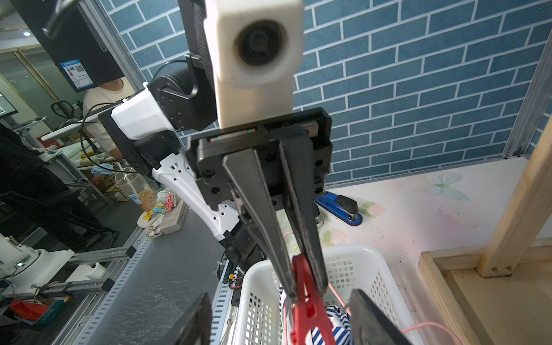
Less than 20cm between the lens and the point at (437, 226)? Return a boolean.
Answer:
False
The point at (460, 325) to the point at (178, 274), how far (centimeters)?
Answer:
62cm.
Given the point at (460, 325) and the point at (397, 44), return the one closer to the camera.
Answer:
The point at (460, 325).
